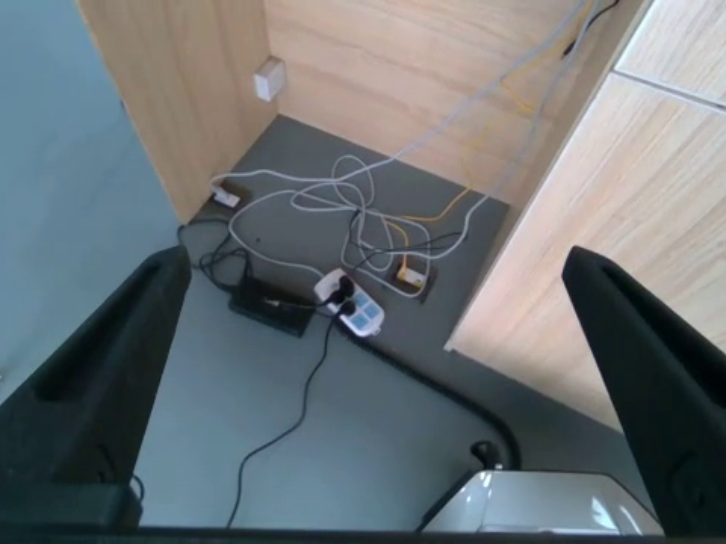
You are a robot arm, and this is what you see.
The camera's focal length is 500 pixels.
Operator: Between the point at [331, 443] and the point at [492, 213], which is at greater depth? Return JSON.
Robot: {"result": "point at [492, 213]"}
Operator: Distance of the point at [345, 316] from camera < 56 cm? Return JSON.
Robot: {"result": false}
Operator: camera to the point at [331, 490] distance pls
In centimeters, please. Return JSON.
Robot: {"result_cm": 92.5}
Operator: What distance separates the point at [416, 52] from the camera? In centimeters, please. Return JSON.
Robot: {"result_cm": 101.6}
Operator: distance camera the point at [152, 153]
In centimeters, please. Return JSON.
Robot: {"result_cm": 96.4}
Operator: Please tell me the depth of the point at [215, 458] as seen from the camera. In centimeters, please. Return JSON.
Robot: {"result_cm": 93.0}
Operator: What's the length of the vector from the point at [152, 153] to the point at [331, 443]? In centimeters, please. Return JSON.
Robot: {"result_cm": 66.6}
